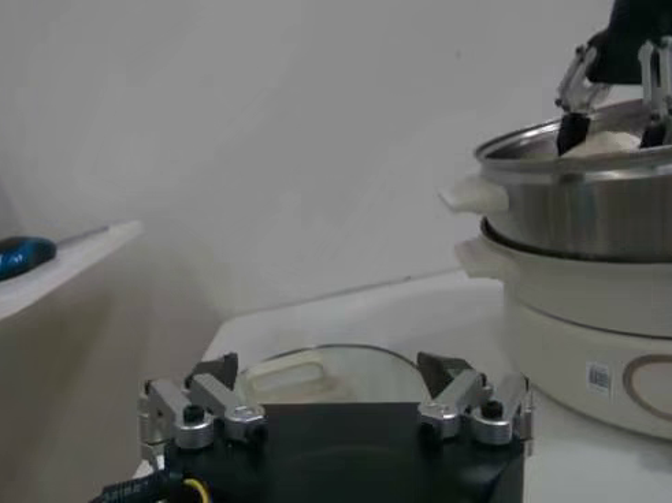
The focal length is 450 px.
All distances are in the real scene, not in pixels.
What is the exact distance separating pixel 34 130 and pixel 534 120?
0.789 meters

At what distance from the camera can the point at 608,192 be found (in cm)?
29.7

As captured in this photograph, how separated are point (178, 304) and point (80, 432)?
0.368 metres

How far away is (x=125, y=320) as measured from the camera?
791 millimetres

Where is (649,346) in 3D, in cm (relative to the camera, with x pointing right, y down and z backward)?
(21.2, 6.4, -31.6)

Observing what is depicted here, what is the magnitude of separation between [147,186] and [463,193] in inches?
21.06

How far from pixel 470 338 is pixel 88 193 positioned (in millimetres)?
638

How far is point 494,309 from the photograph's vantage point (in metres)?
0.598

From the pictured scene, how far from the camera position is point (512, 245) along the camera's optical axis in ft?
1.261

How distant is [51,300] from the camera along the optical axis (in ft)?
2.573

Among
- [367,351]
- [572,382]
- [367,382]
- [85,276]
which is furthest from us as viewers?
[85,276]

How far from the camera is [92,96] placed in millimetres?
688

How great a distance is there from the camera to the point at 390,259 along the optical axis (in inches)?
29.61

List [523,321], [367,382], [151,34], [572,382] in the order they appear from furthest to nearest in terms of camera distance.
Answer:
[151,34] → [367,382] → [523,321] → [572,382]

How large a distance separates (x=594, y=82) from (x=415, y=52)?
33.1 cm

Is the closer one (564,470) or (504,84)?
(564,470)

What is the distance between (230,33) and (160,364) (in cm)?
58.2

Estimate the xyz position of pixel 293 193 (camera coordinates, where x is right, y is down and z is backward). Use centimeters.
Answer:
(-7.0, -9.3, -72.4)

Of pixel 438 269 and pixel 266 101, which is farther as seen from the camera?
pixel 438 269

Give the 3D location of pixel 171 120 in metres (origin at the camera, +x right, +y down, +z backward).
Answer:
(-0.261, -0.207, -0.697)

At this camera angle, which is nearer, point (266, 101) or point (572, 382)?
point (572, 382)

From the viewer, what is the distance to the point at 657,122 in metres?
0.327

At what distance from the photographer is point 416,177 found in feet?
2.344
